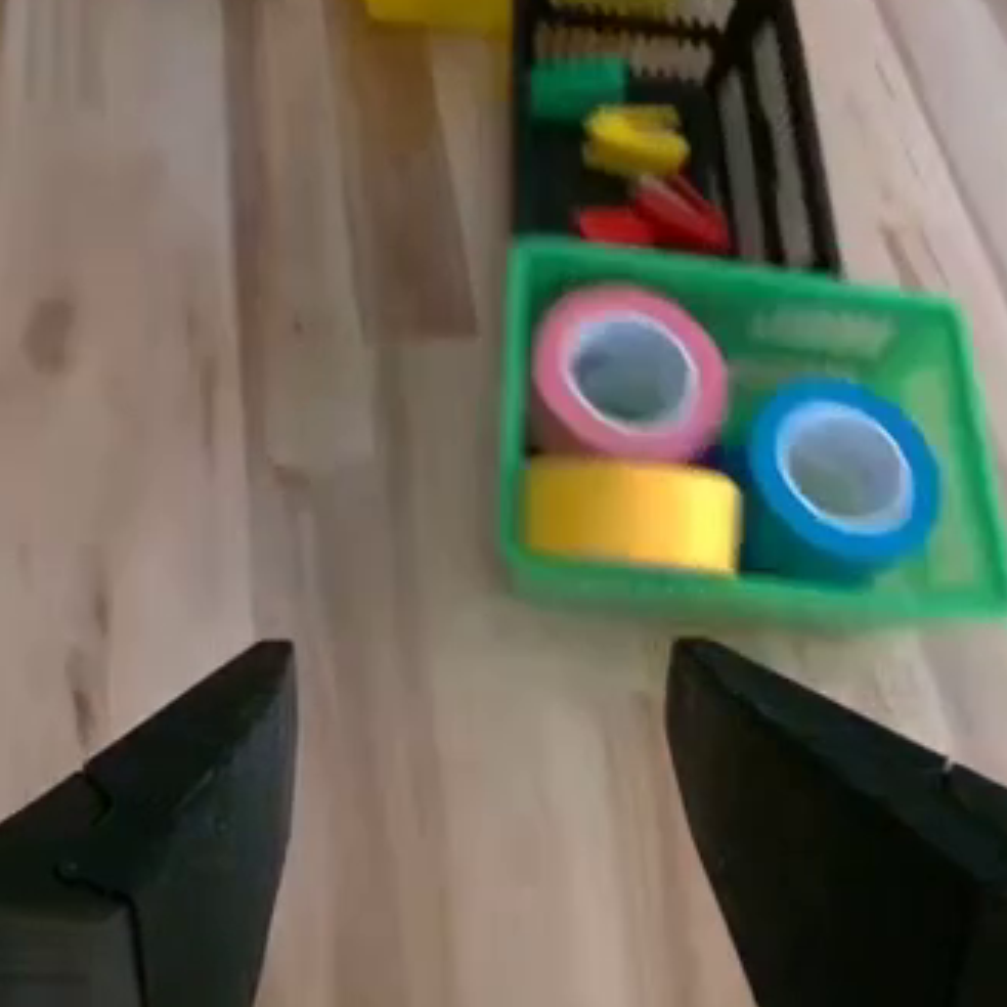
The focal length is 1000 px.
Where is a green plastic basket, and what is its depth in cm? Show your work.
Position in the image: (796, 323)
Opposite edges: (501, 419), (991, 453)
Size in the image = √((991 - 501)² + (453 - 419)²) = 491 px
Physical size ≈ 15.1 cm
Distance = focal length × physical size / size in the image = 1000 × 15.1 / 491 = 30.8 cm
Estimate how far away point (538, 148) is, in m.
0.408
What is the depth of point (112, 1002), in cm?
5.6
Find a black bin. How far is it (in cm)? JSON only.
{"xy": [713, 50], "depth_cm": 41.1}
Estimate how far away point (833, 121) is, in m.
0.434
